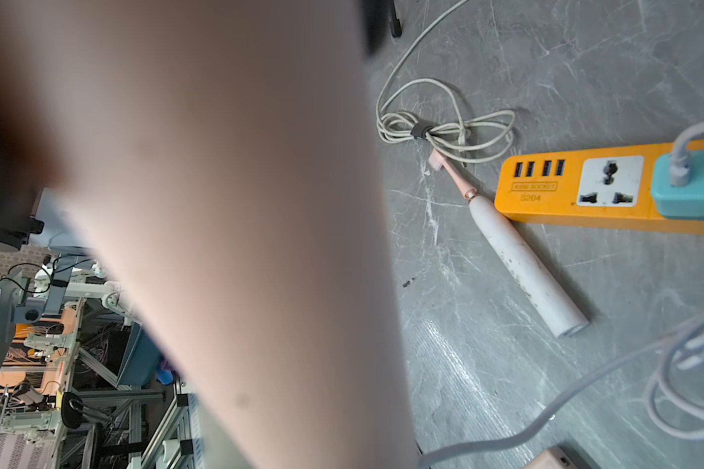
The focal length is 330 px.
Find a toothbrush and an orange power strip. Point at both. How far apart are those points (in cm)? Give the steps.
Toothbrush: pixel (558, 312), depth ≈ 25.2 cm
Orange power strip: pixel (538, 195), depth ≈ 27.3 cm
Offset in the image plane ≈ 8.6 cm
Depth offset = 27.3 − 25.2 = 2.1 cm
Total distance = √(offset in the image plane² + depth offset²) = √(8.6² + 2.1²) = 8.9 cm
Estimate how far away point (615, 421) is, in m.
0.231
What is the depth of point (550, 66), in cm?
31.5
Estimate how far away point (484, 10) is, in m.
0.385
